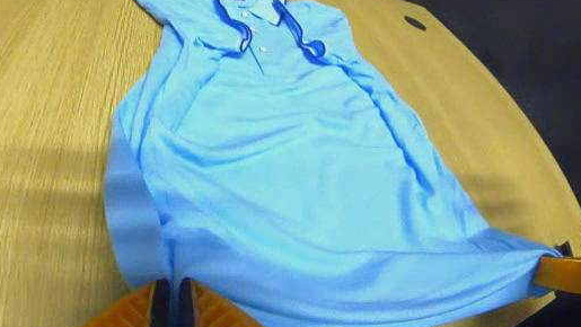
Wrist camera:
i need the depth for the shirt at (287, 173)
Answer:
around 0.300 m
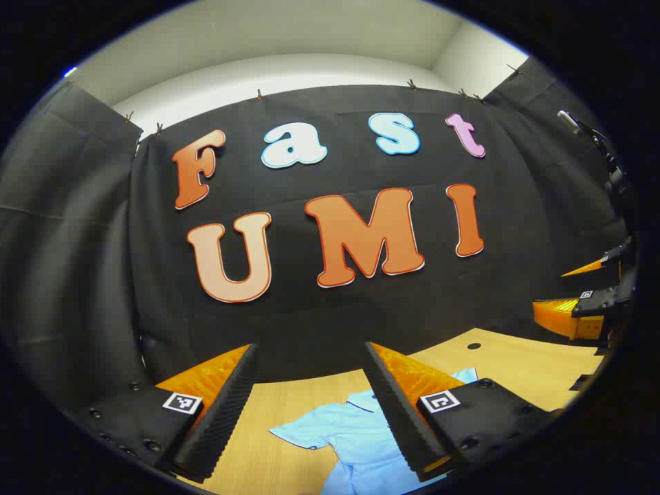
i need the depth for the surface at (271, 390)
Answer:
around 0.582 m
